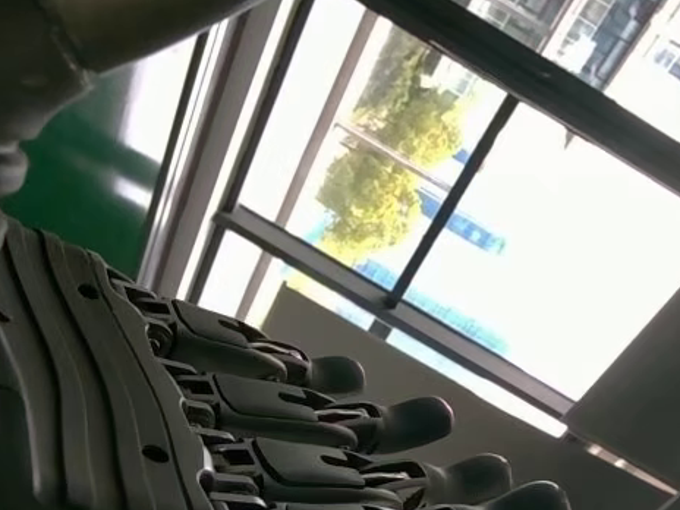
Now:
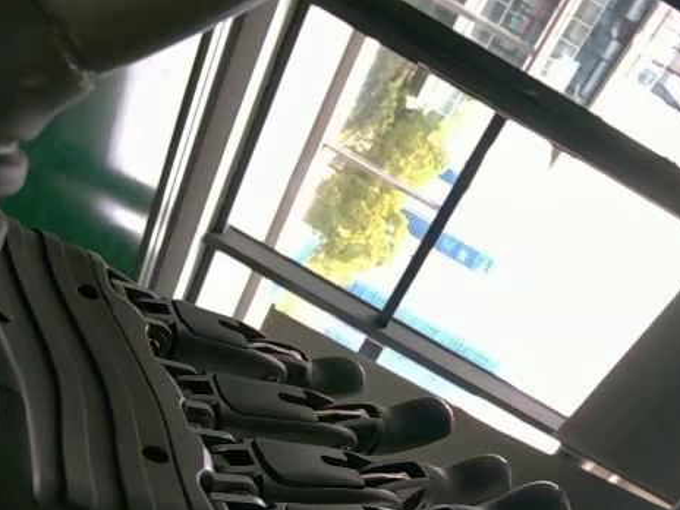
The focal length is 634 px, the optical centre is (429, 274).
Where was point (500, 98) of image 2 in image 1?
[513, 80]
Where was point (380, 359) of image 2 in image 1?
[389, 339]
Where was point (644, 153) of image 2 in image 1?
[658, 136]
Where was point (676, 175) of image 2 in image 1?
out of view
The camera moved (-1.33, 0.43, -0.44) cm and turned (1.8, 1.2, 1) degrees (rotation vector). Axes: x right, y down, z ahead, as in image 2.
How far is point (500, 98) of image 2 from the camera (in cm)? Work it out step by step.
Same point in image 1: (513, 80)
Lens distortion: small
Without the rotation = (513, 80) rotated by (-1.8, -1.2, -1) degrees = (496, 101)
Shift in x = 496 - 500 = -4 px, too small to triangulate
Estimated depth ≈ 212.2 cm
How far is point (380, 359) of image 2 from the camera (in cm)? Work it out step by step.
Same point in image 1: (389, 339)
Lens distortion: small
Without the rotation = (389, 339) rotated by (-1.8, -1.2, -1) degrees = (377, 360)
Shift in x = 377 - 380 = -3 px, too small to triangulate
Estimated depth ≈ 262.6 cm
